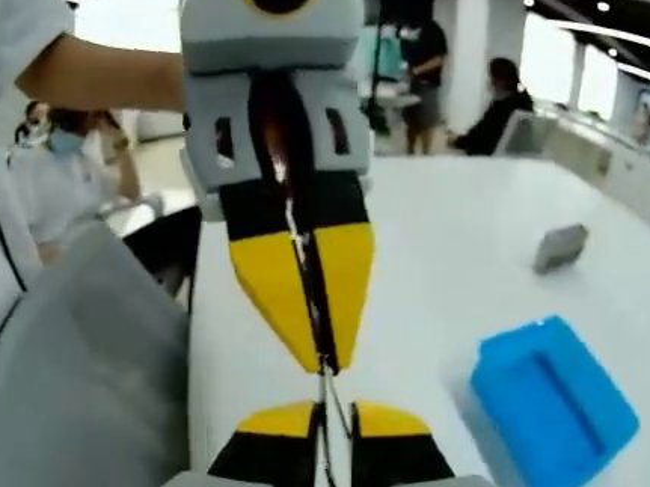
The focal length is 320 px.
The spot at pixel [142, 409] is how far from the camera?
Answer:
23.4 centimetres
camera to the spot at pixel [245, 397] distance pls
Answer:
26.8 centimetres
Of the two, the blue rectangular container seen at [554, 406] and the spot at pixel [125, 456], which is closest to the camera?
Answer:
the spot at pixel [125, 456]
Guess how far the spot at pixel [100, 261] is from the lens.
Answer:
25.5 centimetres
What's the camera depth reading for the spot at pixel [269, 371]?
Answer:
29.5 centimetres
